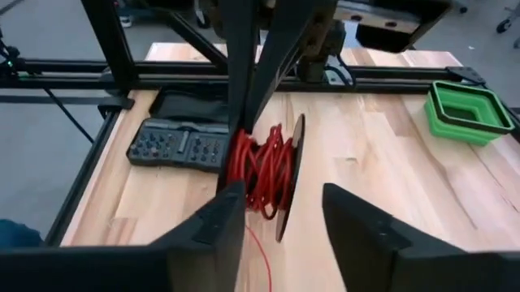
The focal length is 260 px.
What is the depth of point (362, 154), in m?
0.434
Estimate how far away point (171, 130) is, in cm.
42.1
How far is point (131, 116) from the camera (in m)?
0.464
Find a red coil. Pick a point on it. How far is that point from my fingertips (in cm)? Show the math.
Where the fingertips would meet: pixel (286, 192), depth ≈ 10.9 cm
Red coil: pixel (261, 166), depth ≈ 13.4 cm
Forward = object depth - fingertip depth = 13.4 - 10.9 = 2.5 cm
Right of the fingertips ≈ -1.1 cm
Down from the fingertips ≈ -0.9 cm
Straight-line distance = √(forward² + right² + down²) = √(2.5² + (-1.1)² + (-0.9)²) = 2.9 cm
